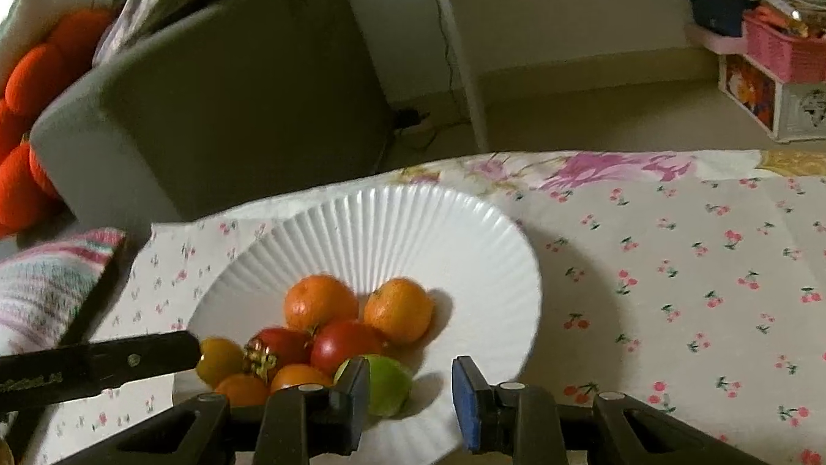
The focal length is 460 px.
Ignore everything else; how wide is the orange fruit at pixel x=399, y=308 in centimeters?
3.4 centimetres.
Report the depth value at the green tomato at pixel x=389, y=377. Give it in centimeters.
19.3 centimetres.
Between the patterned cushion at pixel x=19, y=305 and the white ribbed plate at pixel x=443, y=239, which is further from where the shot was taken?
The patterned cushion.
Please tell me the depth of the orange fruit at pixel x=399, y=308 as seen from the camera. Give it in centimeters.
23.1 centimetres.
